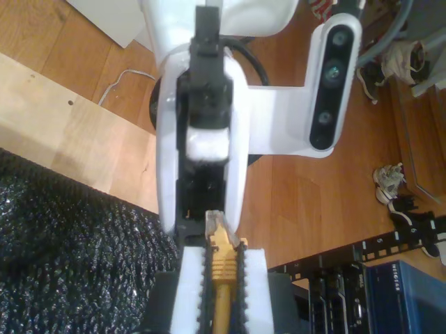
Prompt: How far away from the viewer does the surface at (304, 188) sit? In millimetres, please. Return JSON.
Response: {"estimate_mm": 2628}

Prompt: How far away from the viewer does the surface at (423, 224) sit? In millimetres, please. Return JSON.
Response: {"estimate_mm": 512}

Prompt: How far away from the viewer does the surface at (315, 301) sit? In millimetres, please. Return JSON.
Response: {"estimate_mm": 567}

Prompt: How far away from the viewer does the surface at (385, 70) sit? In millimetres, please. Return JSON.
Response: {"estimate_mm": 4396}

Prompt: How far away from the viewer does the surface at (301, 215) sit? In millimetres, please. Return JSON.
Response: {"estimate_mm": 2497}

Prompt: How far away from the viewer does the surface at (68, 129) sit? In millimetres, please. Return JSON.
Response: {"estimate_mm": 650}

